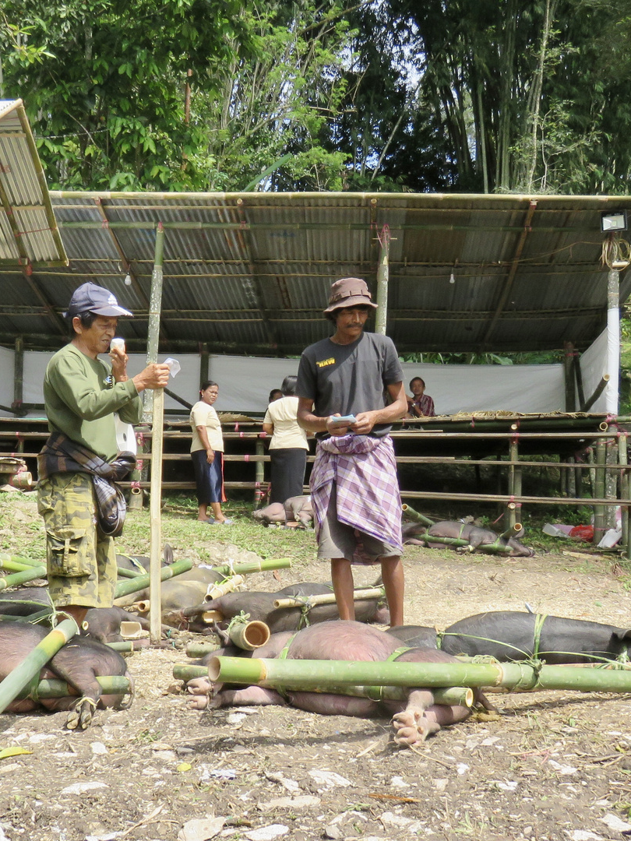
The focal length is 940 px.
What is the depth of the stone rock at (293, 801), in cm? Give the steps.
Edge pixels: (258, 804), (320, 801)
Actual span ≈ 19.8 cm
Span in pixels = sqrt((320 - 258)^2 + (804 - 801)^2) = 62 px
Distance = focal length * actual span / span in pixels = 940 * 19.8 / 62 = 300.2 cm
